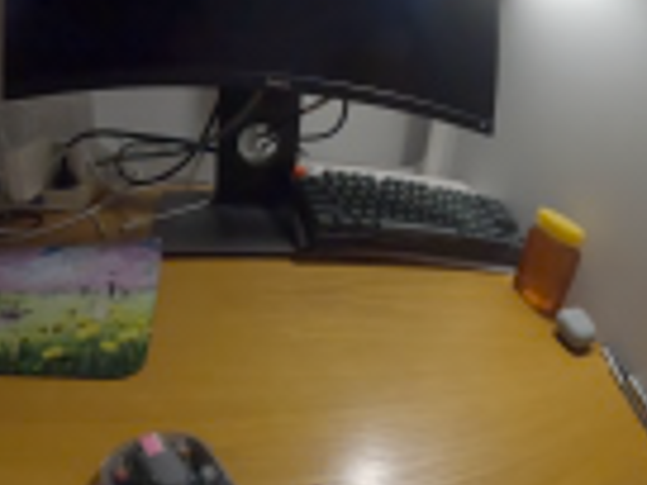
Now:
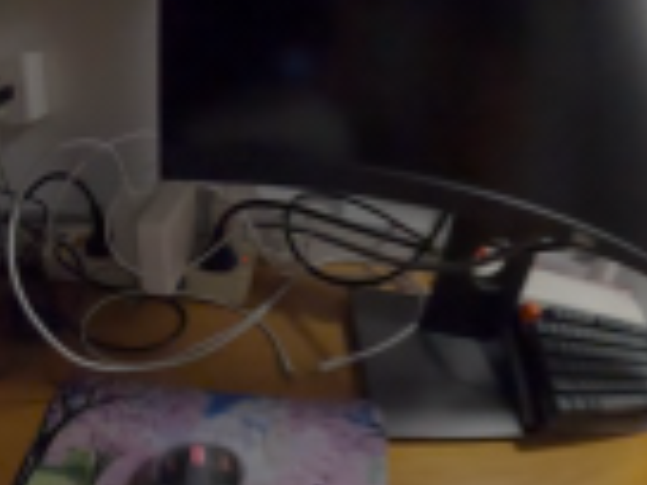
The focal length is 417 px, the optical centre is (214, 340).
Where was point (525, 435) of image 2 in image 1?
[298, 252]
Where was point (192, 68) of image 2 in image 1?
[17, 44]
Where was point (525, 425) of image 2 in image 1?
[299, 247]
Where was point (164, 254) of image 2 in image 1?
[22, 170]
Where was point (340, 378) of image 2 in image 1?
[140, 233]
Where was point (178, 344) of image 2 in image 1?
[33, 230]
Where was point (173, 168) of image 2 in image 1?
[12, 90]
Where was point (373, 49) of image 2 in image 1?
[102, 14]
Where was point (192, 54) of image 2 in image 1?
[18, 38]
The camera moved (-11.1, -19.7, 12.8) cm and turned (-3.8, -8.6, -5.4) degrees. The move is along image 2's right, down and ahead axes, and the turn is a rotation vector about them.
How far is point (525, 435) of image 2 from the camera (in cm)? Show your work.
In image 1: (298, 252)
Lens distortion: too large to triangulate
Depth by eye ≈ 29.1 cm
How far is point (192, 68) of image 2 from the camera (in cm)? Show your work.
In image 1: (17, 44)
Lens distortion: too large to triangulate
Depth by eye ≈ 17.3 cm
